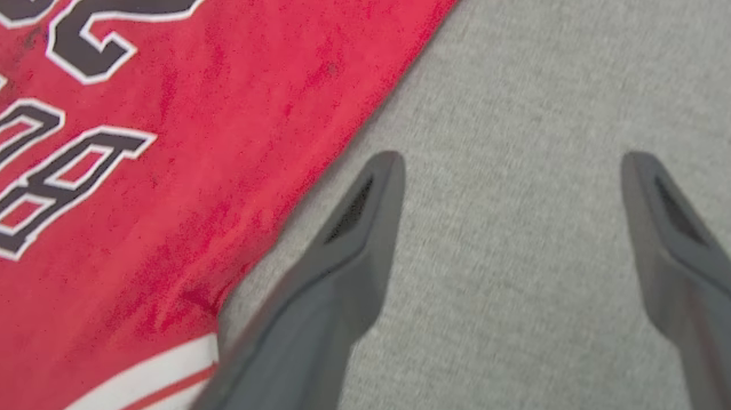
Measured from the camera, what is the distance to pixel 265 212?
0.789 feet

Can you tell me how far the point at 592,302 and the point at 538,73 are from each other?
0.333 feet

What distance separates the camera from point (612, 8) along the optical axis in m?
0.24

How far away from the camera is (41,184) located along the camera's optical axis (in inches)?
10.29

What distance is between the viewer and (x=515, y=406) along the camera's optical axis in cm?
21.6

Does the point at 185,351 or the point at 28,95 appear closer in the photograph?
the point at 185,351

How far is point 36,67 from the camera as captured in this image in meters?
0.28

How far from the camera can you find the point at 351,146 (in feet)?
0.80

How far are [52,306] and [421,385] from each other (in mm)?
144

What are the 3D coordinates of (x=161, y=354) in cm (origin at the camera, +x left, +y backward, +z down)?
(7.1, -23.2, 5.3)

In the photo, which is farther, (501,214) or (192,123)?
(192,123)

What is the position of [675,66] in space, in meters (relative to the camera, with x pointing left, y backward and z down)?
(-0.141, -0.228, -0.063)

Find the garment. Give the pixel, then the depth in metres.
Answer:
(118, 15), 0.273 metres

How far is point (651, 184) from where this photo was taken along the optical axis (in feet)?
0.29

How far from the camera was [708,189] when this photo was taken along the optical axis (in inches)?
8.50

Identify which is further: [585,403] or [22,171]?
[22,171]

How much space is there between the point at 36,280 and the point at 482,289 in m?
0.17

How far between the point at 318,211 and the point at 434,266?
5.1cm
